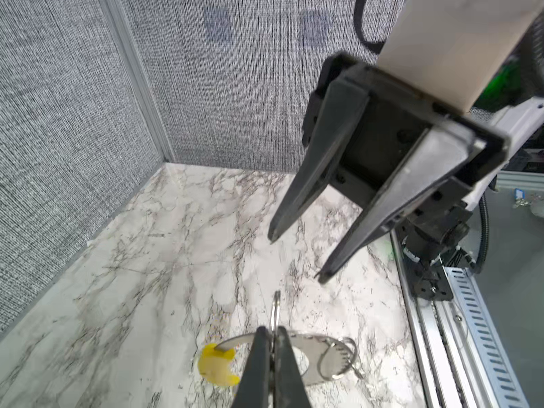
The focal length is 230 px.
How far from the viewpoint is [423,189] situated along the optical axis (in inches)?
3.83

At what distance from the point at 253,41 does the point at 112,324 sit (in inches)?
25.96

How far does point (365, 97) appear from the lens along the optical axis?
0.112 m

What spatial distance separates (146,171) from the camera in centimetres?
75.3

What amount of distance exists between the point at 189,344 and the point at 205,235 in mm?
228

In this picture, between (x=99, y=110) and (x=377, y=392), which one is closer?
(x=377, y=392)

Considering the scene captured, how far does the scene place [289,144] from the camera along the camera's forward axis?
73.5 centimetres

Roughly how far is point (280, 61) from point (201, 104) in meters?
0.274

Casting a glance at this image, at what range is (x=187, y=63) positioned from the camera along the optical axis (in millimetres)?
644

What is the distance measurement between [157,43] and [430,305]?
2.832 ft

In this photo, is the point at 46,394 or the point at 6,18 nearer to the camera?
the point at 46,394

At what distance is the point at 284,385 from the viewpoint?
0.063 meters

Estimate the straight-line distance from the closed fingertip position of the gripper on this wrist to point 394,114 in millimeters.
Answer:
116

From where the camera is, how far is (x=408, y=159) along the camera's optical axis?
10.1 centimetres

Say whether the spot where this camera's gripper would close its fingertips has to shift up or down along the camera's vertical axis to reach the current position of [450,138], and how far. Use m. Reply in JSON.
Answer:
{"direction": "up", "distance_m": 0.080}

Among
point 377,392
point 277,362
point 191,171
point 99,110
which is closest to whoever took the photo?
point 277,362

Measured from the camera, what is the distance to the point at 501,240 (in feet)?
1.694

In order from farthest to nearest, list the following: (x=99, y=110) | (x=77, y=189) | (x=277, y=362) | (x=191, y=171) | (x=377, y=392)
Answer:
1. (x=191, y=171)
2. (x=99, y=110)
3. (x=77, y=189)
4. (x=377, y=392)
5. (x=277, y=362)

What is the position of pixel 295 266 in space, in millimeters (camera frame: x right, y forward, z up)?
(51, 484, -125)

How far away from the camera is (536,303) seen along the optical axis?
1.362ft

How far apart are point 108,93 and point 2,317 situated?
0.523 meters

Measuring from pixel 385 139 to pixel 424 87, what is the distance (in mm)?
29

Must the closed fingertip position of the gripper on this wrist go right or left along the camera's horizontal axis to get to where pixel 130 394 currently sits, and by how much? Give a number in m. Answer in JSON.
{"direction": "left", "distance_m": 0.214}

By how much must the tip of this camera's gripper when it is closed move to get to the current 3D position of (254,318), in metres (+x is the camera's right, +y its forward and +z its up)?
(-0.029, 0.316, -0.143)

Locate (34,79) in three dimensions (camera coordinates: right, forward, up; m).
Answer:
(-0.473, 0.454, 0.231)

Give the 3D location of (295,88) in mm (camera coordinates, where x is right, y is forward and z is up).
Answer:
(64, 629, 293)

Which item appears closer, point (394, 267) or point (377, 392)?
point (377, 392)
